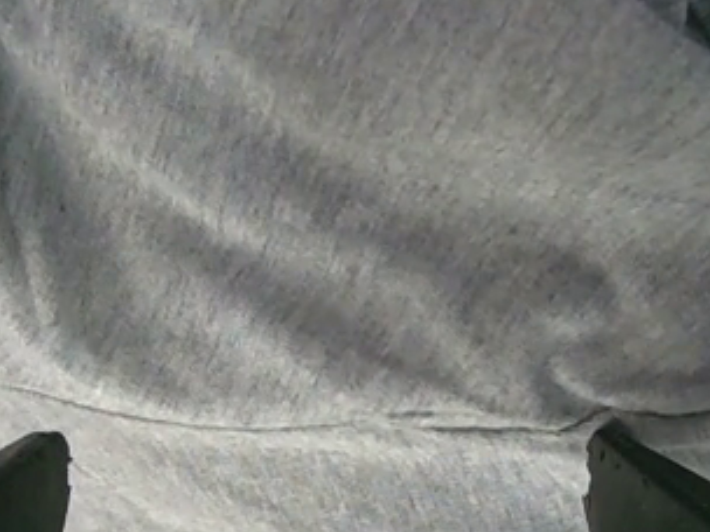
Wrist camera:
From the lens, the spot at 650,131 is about 12.4 cm away.
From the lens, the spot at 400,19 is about 12.4 cm away.
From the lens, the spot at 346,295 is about 15.7 cm away.
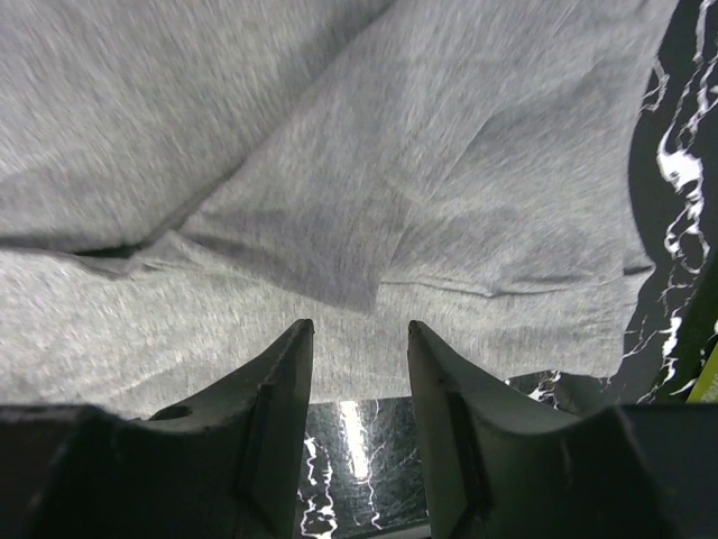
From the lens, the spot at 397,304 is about 20.1 cm away.
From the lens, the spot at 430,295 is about 20.0 cm away.
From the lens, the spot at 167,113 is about 15.4 cm away.
